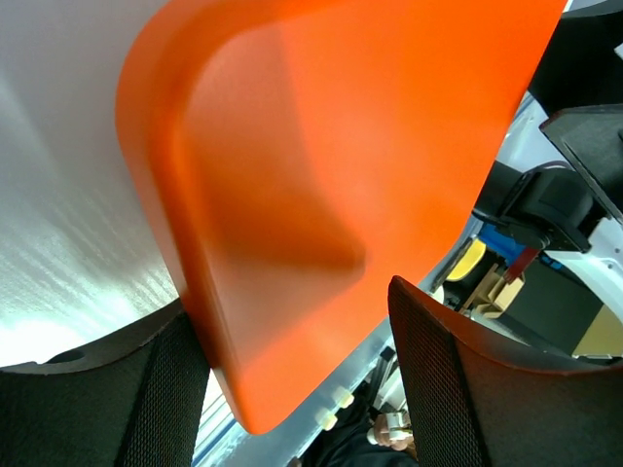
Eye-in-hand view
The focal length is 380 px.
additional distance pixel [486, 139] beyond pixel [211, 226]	9.9 centimeters
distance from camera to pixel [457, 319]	9.7 centimeters
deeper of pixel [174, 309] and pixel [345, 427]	pixel [345, 427]
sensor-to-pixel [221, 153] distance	7.0 centimeters
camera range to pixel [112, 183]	12.4 centimeters
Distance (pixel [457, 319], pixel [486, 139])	11.2 centimeters
